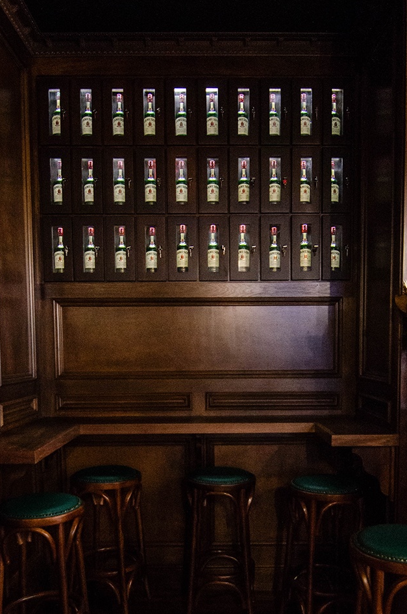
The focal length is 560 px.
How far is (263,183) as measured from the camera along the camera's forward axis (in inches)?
134

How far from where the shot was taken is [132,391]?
340 centimetres

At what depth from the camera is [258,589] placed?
3.26m

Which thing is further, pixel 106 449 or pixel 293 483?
pixel 106 449

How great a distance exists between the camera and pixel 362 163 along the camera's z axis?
331cm

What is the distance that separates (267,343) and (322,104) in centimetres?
147

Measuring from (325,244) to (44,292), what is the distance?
5.62ft

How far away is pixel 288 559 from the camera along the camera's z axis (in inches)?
113

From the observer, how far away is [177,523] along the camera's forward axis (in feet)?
11.1

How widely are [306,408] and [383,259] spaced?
1009 millimetres

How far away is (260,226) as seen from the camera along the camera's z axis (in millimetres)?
3390

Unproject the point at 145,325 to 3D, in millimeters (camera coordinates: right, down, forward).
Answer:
(-351, 115, 3423)

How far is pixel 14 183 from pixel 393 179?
2.05 metres

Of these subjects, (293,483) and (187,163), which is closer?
(293,483)

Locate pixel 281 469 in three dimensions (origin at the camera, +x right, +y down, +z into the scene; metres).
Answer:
(0.47, 0.98, 3.38)

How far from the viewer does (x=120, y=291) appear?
3.39m

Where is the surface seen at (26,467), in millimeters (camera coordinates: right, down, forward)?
(-988, 898, 3139)

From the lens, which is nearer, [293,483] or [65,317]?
[293,483]

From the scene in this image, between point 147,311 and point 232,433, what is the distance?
886mm

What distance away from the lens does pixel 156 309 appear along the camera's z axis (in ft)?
11.2

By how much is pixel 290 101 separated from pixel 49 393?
2274 millimetres
